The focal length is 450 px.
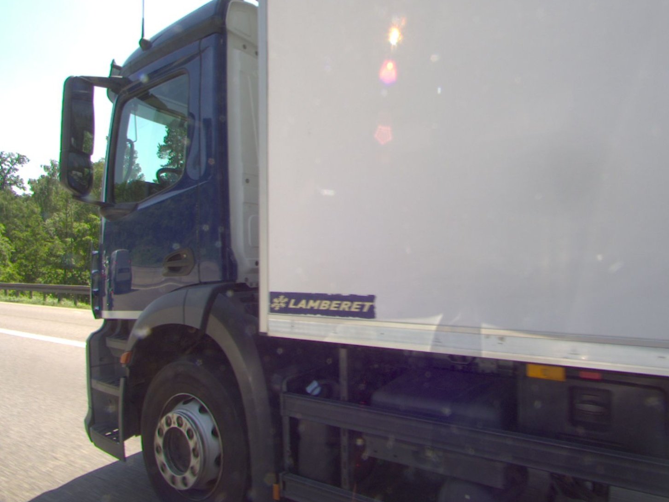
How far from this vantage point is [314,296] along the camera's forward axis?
6.48 feet

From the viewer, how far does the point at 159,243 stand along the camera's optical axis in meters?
2.85

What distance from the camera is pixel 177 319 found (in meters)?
2.53

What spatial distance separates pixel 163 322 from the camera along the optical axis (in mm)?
2623

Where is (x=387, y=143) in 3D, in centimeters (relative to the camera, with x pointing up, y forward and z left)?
(41, 180, -21)

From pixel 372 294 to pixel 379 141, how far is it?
56 cm

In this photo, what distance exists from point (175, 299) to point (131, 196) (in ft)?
2.56

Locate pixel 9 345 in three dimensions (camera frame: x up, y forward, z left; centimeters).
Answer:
(-175, 911, 619)

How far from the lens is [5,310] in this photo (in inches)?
633

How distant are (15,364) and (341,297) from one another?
292 inches

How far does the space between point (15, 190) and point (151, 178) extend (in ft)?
258

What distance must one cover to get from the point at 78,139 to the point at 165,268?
87 centimetres

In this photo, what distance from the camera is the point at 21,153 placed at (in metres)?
77.9

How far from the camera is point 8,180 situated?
255 ft

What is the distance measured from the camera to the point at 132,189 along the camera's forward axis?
3119 mm

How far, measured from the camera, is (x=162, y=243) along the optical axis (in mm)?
2835

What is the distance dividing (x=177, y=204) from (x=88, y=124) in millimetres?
697

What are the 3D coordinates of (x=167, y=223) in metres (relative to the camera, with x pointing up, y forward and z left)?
(0.15, 2.76, 0.98)
